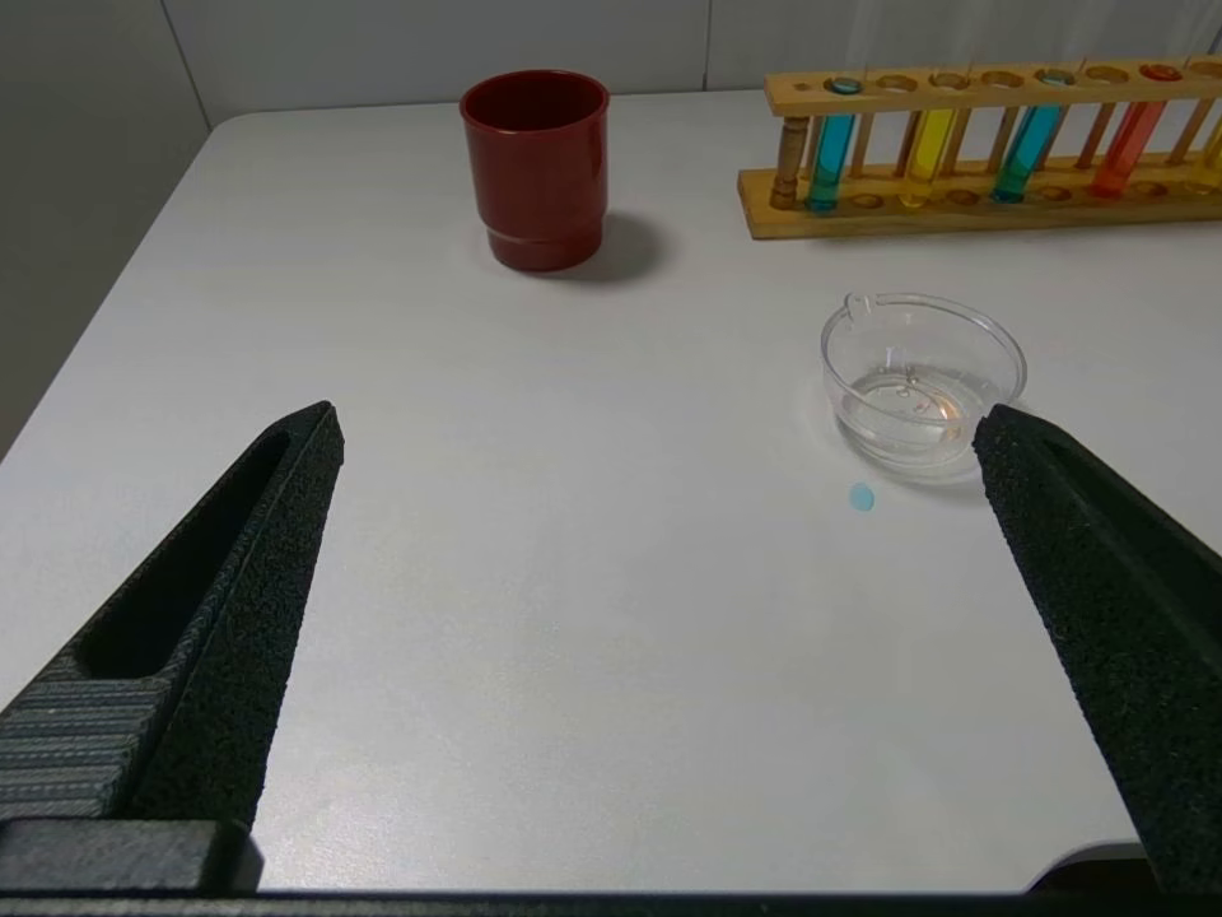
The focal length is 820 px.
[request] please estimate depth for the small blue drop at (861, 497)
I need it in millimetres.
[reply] About 362 mm.
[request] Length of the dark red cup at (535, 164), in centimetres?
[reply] About 11.7 cm.
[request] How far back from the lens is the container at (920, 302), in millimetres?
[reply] I'd say 404 mm.
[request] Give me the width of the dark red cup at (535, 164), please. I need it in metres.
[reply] Maybe 0.075 m.
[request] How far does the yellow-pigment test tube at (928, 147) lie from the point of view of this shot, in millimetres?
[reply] Its depth is about 490 mm.
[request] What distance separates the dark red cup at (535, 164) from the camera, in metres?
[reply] I'd say 0.432 m.
